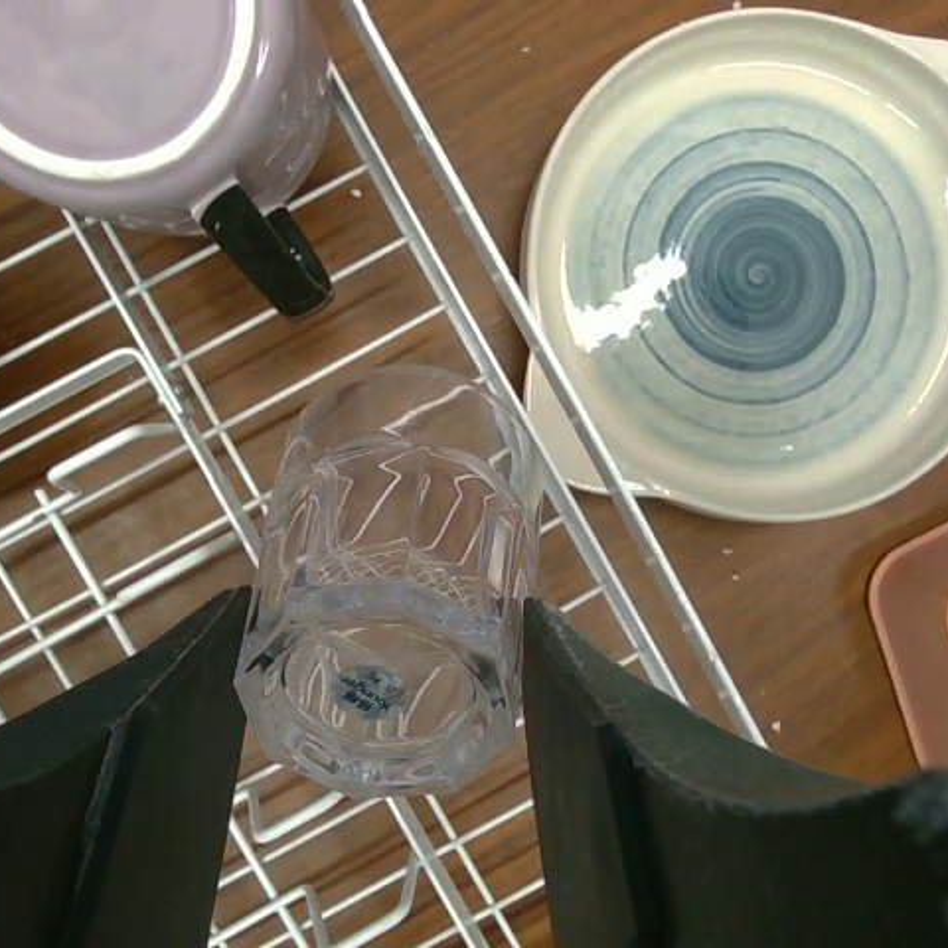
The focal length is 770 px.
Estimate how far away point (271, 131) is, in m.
0.17
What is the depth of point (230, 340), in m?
0.29
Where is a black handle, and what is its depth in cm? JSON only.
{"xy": [269, 247], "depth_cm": 19.0}
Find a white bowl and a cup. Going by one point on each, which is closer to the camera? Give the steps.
White bowl: pixel (775, 247), depth ≈ 29.2 cm
Cup: pixel (380, 672), depth ≈ 12.7 cm
Comparison: 12.7 < 29.2
Answer: cup
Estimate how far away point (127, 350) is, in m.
0.22
